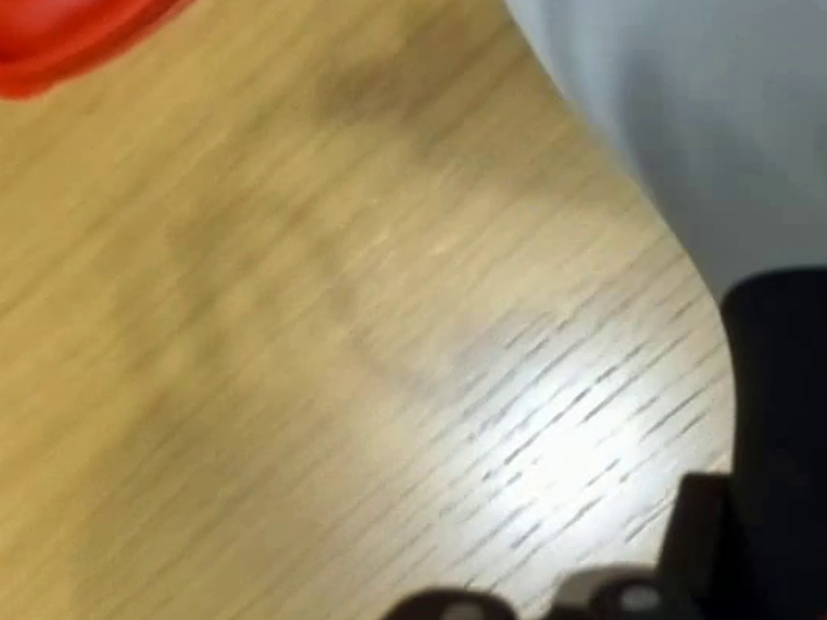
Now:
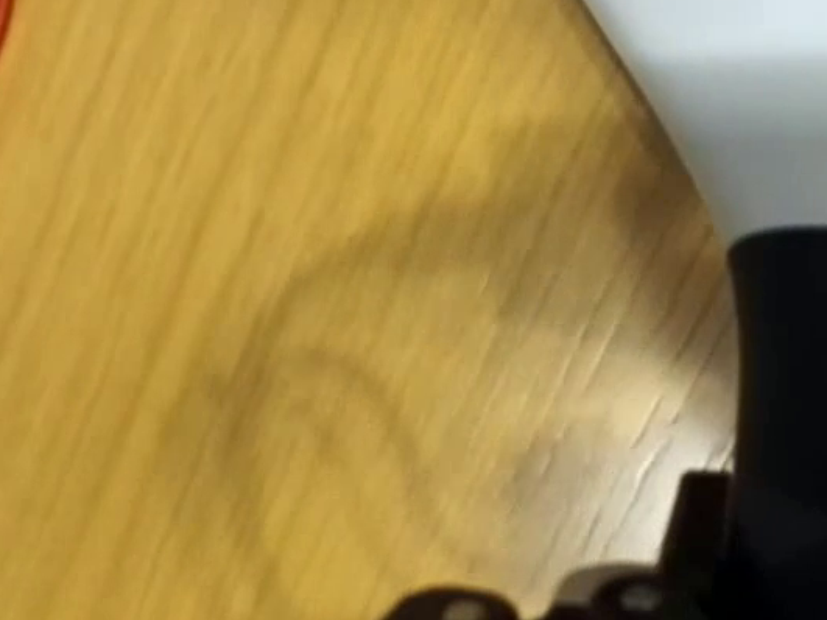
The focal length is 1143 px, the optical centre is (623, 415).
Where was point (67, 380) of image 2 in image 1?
[151, 269]
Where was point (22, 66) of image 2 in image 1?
[213, 17]
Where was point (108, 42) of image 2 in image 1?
[293, 32]
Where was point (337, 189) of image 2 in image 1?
[435, 218]
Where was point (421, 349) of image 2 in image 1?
[453, 359]
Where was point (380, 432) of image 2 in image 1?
[397, 406]
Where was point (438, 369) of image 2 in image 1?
[461, 378]
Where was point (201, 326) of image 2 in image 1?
[283, 273]
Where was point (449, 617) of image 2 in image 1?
on the gripper
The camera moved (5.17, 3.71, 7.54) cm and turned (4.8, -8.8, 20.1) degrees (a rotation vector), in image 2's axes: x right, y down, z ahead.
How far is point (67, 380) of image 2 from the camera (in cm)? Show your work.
Same point in image 1: (151, 269)
Lens distortion: small
With the camera's turn undone = (151, 269) rotated by (-4.8, 8.8, -20.1) degrees = (339, 501)
Parallax in x = 339 - 67 = 272 px
Pixels from centre = 339 - 623 = -284 px
Depth = (focal length * move right - pixels from centre * move ahead) / parallax = (1143 * 5.17 - (-284) * 7.54) / 272 = (5909.31 - (-2141.36)) / 272 = 8050.67 / 272 = 29.6 cm
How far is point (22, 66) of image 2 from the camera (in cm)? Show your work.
Same point in image 1: (213, 17)
Lens distortion: small
With the camera's turn undone = (213, 17) rotated by (-4.8, 8.8, -20.1) degrees = (318, 259)
Parallax in x = 318 - 22 = 296 px
Pixels from centre = 318 - 623 = -305 px
Depth = (focal length * move right - pixels from centre * move ahead) / parallax = (1143 * 5.17 - (-305) * 7.54) / 296 = (5909.31 - (-2299.7)) / 296 = 8209.01 / 296 = 27.7 cm
